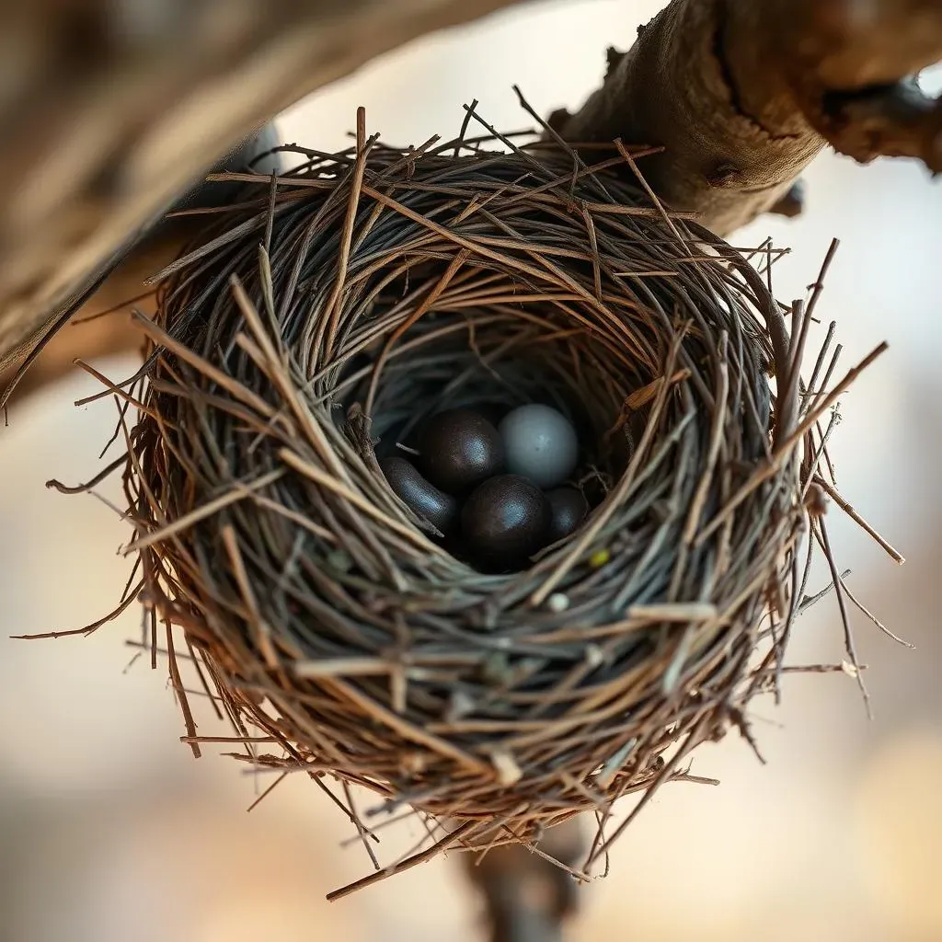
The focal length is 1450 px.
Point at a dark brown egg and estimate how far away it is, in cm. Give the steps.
Pixel: (505, 522)
Edge pixels: (488, 569), (522, 477)
Span in the image = sqrt((522 - 488)^2 + (569 - 477)^2) = 98 px
Actual span: about 1.9 cm
Distance from the camera = focal length * actual span / span in the image = 1450 * 1.9 / 98 = 28.1 cm
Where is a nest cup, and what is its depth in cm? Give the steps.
Pixel: (373, 578)
Edge pixels: (282, 177), (650, 786)
Span in the image = sqrt((650 - 282)^2 + (786 - 177)^2) = 712 px
Actual span: about 11.9 cm
Distance from the camera = focal length * actual span / span in the image = 1450 * 11.9 / 712 = 24.2 cm
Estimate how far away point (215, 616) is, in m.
0.230
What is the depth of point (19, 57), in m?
0.185
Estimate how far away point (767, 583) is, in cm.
23.9
